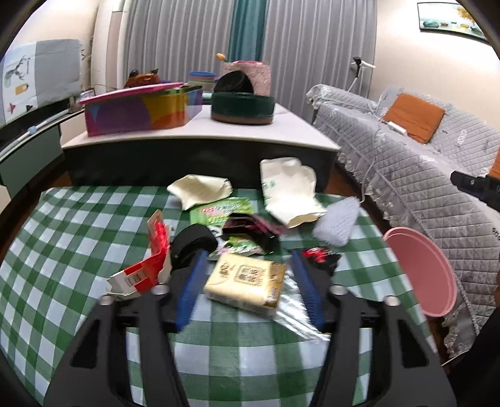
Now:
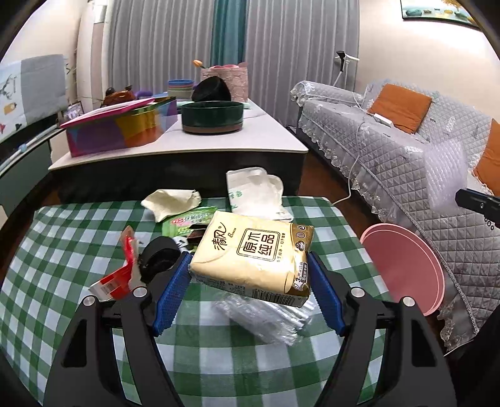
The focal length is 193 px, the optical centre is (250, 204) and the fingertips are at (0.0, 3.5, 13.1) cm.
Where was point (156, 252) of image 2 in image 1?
[193, 240]
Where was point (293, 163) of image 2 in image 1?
[323, 160]
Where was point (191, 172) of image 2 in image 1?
[220, 161]
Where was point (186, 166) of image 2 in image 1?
[216, 154]
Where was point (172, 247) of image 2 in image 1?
[209, 236]
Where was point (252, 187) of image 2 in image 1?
[285, 178]
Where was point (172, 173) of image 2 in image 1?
[199, 160]
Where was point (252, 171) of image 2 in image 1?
[286, 161]
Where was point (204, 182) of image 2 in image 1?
[233, 172]
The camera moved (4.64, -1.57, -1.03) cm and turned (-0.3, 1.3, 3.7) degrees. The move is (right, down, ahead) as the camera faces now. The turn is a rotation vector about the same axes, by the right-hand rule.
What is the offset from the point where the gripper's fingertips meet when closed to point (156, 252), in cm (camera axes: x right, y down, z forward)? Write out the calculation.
In image 1: (193, 240)
Lens distortion: too large to triangulate
Estimated depth ≈ 20.0 cm
Right of the camera ≈ -10.9 cm
Down from the camera ≈ 5.6 cm
From the fingertips = (right, down, depth) - fingertips = (-10.9, 5.6, 20.0) - (0.0, 3.5, 13.1) = (-10.9, 2.1, 6.9) cm
Between the fingers? no
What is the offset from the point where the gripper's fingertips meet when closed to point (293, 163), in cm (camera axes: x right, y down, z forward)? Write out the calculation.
In image 1: (323, 160)
Lens distortion: too large to triangulate
Estimated depth ≈ 34.1 cm
Right of the camera ≈ 8.0 cm
Down from the camera ≈ -7.4 cm
From the fingertips = (right, down, depth) - fingertips = (8.0, -7.4, 34.1) - (0.0, 3.5, 13.1) = (8.0, -10.9, 21.0) cm
Between the fingers? no
